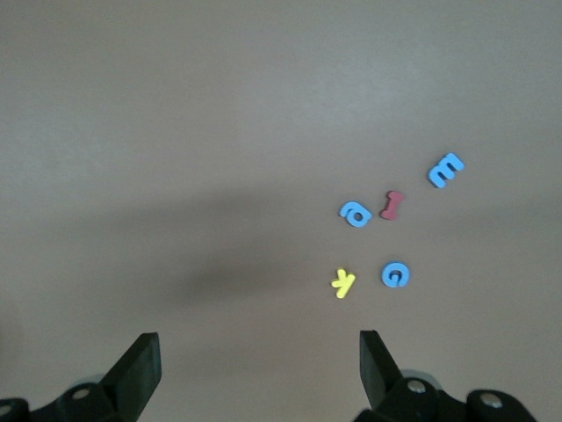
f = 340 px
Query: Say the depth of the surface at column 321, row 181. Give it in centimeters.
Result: 39.1 cm
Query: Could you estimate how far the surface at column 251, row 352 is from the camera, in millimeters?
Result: 436 mm
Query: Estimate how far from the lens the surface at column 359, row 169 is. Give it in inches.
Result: 15.3 in
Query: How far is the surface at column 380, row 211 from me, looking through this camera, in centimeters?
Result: 39.6 cm
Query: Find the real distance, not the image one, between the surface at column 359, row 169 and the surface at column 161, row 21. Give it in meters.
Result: 0.268 m
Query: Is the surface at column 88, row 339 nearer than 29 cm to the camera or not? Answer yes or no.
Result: no
